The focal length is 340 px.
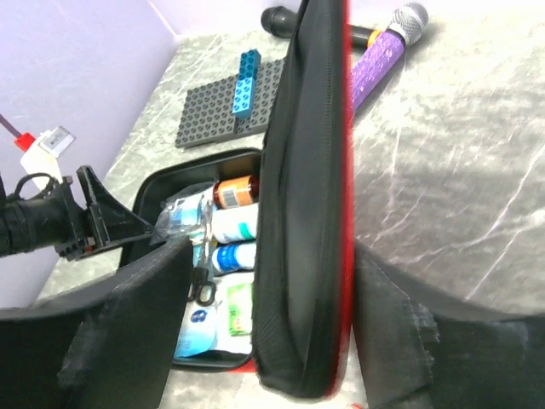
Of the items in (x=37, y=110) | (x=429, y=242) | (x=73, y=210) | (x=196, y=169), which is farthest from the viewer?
(x=37, y=110)

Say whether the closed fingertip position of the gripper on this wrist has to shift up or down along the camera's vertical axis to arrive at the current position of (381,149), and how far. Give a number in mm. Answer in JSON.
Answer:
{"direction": "up", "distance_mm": 86}

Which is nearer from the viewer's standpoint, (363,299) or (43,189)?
(363,299)

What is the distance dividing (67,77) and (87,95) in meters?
0.048

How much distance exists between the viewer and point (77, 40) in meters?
0.653

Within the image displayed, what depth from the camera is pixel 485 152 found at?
1.199 ft

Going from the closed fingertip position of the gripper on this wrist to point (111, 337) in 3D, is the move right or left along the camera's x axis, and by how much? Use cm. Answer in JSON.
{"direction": "left", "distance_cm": 3.3}

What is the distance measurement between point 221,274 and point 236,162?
0.149 meters

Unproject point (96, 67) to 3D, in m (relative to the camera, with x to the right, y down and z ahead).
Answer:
(-0.380, -0.281, 0.691)

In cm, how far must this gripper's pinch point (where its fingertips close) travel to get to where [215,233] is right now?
31.6

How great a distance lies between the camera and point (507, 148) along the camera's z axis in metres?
0.356

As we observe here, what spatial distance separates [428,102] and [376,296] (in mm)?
399

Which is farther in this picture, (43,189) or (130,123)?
(130,123)

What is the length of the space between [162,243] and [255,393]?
23.3 cm

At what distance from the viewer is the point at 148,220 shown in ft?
1.604

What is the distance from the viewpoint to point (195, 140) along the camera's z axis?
1.919 feet

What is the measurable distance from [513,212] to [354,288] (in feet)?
0.986

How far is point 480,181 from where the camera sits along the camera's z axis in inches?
14.03

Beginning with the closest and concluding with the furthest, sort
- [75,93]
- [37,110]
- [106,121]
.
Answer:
[37,110], [75,93], [106,121]

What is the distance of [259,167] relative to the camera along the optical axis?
0.439 meters

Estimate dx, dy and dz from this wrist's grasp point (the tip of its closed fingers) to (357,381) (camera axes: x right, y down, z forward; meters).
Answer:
(0.084, 0.162, 0.186)

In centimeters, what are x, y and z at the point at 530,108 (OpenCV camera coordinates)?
(27.5, -10.3, 36.1)

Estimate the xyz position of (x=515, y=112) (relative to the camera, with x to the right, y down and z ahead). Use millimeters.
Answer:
(262, -100, 367)

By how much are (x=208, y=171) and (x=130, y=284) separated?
1.252 feet

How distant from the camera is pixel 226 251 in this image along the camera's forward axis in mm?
430

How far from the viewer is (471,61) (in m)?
0.417
